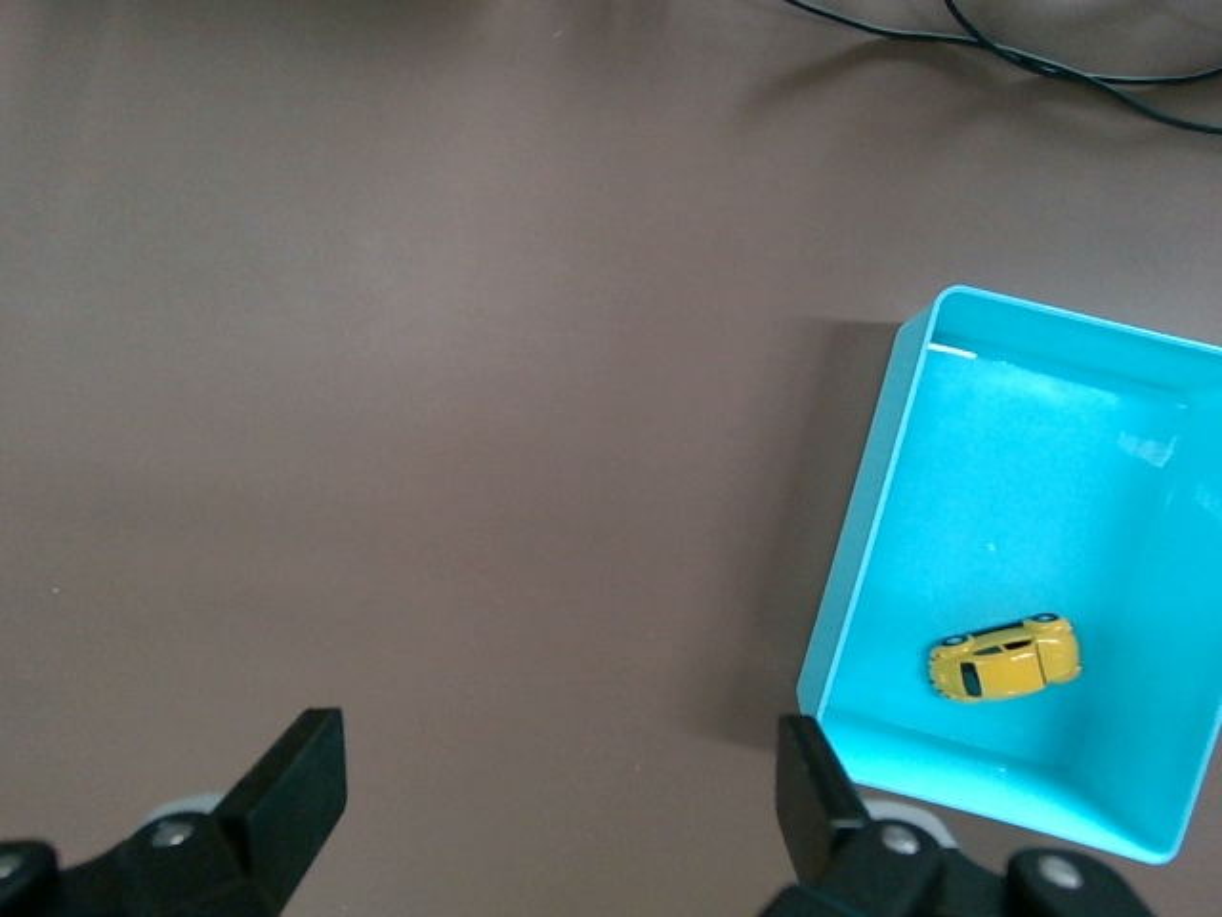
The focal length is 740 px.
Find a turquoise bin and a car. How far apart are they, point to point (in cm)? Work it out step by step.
Turquoise bin: at (1041, 472), depth ≈ 55.1 cm
Car: at (1020, 658), depth ≈ 52.9 cm
Gap across the image ≈ 13.6 cm
Depth gap = 55.1 - 52.9 = 2.2 cm
Total distance = √(gap across the image² + depth gap²) = √(13.6² + 2.2²) = 13.8 cm
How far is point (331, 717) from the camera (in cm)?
14.6
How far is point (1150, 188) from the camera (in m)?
0.53
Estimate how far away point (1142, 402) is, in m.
0.54
